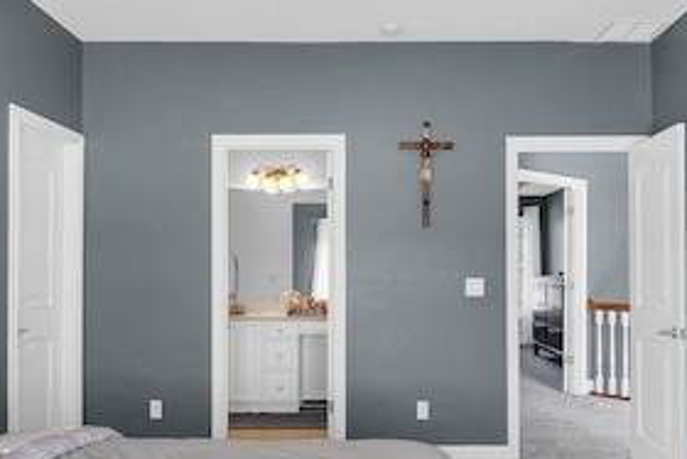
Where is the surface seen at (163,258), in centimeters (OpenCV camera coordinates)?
(-112, 19, 399)

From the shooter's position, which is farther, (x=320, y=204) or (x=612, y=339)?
(x=320, y=204)

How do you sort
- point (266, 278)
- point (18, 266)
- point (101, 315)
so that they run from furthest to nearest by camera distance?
point (266, 278) > point (101, 315) > point (18, 266)

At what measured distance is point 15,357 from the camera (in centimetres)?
320

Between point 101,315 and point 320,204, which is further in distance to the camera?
point 320,204

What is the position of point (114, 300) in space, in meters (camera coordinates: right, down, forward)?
(-1.42, 0.45, 3.97)

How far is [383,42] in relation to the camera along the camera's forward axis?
4.00 m

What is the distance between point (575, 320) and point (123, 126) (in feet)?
14.5

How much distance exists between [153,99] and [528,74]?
2363 millimetres

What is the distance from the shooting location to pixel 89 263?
3.98m

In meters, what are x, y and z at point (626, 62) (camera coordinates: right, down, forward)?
(1.79, -1.04, 3.95)

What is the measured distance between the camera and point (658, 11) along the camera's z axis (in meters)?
3.43

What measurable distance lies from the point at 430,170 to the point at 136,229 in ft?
6.17

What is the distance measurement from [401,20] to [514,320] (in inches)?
76.1

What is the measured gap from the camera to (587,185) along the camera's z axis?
6.23 metres

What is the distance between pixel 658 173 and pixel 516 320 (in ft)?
3.97

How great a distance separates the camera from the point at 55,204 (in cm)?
385

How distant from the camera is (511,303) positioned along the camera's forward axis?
3.92m

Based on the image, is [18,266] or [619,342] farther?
[619,342]

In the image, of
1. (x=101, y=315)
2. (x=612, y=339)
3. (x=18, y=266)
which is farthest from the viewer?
(x=612, y=339)

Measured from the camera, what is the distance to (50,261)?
3769 mm

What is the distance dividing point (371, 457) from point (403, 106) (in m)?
2.51

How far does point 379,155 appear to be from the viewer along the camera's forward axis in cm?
399
